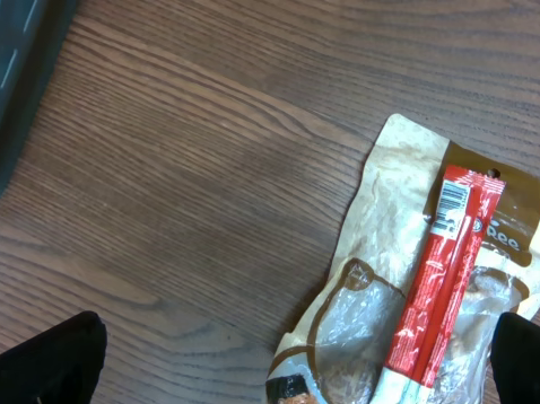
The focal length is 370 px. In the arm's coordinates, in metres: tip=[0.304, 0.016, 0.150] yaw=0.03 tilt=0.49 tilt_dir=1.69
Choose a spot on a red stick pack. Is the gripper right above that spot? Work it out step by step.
Red stick pack: pixel (471, 191)
Going straight down, the gripper lands at: (302, 260)
Offset right in the image: about 0.099 m
Offset up in the image: about 0.047 m
Image right, in the arm's axes = (cos(yaw), sin(yaw)) = (cos(0.03), sin(0.03)) = (1.000, 0.030)
Image up, in the arm's axes = (-sin(yaw), cos(yaw)) = (-0.030, 1.000)
Move = offset right * image right + offset up * image up = 0.099 * (1.000, 0.030) + 0.047 * (-0.030, 1.000) = (0.098, 0.050) m
New position = tip + move = (0.304, 0.016) + (0.098, 0.050) = (0.402, 0.066) m
Distance to move = sqrt(0.098^2 + 0.050^2) = 0.110 m
Lined up (within 0.02 m)? 0.110 >= 0.02, so no
